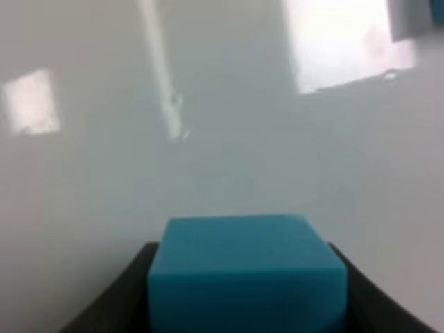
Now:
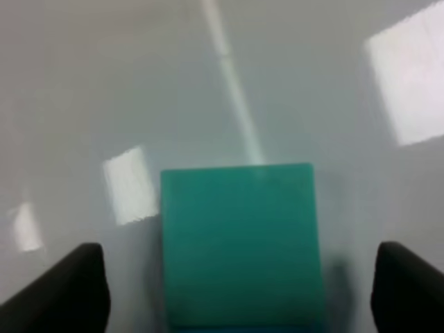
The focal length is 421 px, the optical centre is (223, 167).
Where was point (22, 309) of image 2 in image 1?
on the gripper
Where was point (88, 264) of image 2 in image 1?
on the gripper
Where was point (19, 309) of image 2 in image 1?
on the gripper
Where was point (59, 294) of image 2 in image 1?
on the gripper
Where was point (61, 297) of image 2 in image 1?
on the gripper
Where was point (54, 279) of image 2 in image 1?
on the gripper
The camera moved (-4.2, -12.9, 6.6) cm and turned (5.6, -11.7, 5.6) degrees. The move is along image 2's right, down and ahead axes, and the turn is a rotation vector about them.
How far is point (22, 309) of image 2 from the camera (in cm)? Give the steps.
Same point in image 1: it moves with the camera, so can't triangulate
Depth ≈ 8.5 cm
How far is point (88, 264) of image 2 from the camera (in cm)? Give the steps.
Same point in image 1: it moves with the camera, so can't triangulate
Depth ≈ 10.7 cm
